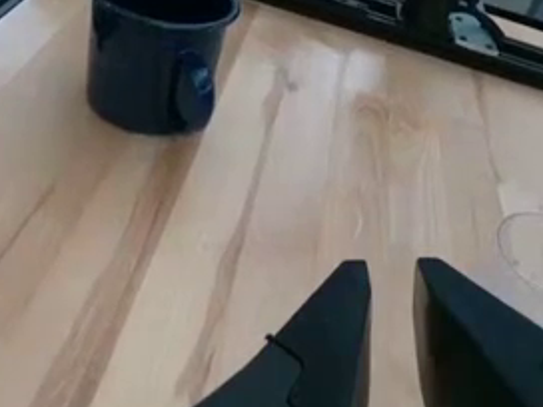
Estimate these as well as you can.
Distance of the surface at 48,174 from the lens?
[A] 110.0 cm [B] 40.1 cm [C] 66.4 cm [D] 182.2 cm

B

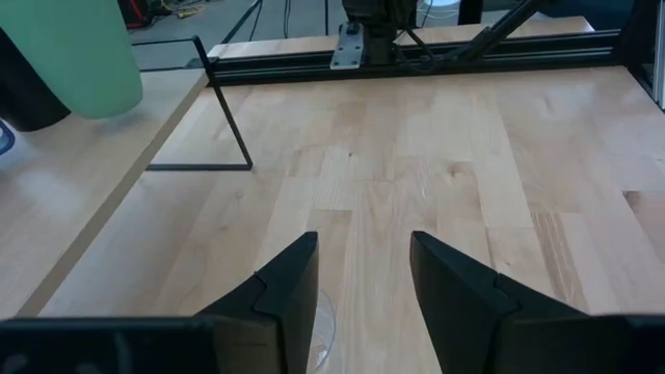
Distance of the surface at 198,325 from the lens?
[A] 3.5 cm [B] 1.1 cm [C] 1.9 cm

A

